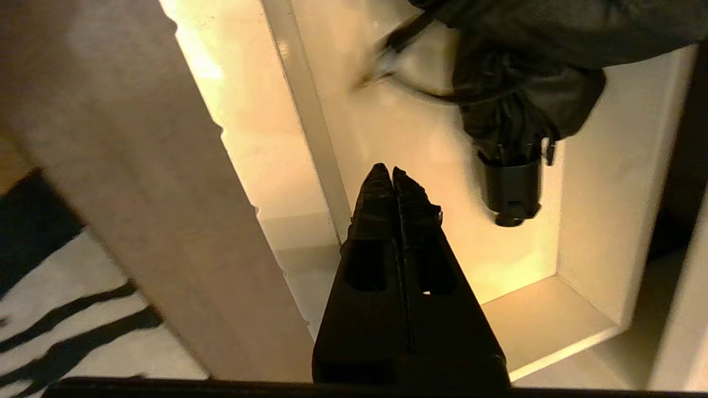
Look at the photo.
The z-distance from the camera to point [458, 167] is 9.6 in.
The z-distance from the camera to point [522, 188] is 8.7 in.
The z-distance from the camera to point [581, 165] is 10.1 in.
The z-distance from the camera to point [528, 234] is 11.6 in.
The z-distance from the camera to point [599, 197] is 10.1 in.
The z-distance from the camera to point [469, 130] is 8.3 in.
